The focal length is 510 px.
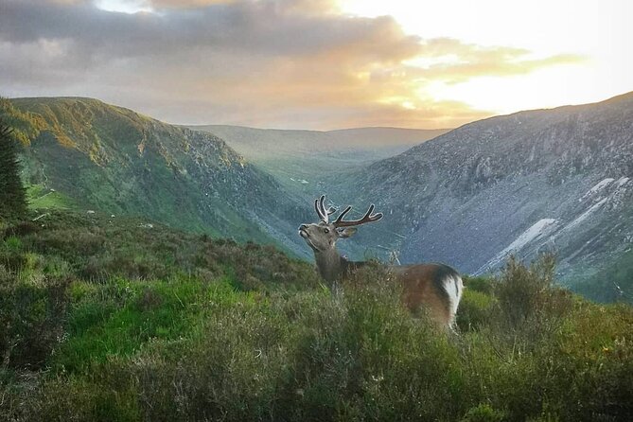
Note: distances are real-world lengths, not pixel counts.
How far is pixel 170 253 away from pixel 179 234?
12955mm

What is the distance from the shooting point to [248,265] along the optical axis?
55.8 ft

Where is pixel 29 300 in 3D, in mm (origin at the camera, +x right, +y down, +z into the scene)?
(-3821, 1192, 6809)

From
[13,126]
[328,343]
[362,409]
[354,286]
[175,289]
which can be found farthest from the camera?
[13,126]

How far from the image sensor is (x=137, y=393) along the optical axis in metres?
4.28

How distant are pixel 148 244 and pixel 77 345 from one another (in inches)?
480

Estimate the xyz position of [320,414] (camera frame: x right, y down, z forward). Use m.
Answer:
(0.03, 1.60, 4.02)

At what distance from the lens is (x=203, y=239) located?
24.2 meters

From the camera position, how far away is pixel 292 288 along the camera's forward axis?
47.5ft

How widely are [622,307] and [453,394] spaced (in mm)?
6250

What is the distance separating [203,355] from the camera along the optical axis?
459cm

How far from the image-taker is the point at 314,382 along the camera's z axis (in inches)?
165

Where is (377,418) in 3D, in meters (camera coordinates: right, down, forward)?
(0.42, 1.45, 3.57)

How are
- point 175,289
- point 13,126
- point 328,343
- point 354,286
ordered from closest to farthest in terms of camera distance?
point 328,343 < point 354,286 < point 175,289 < point 13,126

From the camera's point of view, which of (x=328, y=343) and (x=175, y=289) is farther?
(x=175, y=289)

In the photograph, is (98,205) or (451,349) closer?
(451,349)

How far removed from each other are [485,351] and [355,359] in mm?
1201

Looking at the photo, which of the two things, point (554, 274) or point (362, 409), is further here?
point (554, 274)

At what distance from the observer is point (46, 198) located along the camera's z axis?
133 ft

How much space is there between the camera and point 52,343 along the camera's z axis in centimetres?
615

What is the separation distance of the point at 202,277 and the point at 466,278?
10630 mm

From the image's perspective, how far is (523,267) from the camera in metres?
8.55

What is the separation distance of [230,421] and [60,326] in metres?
3.57
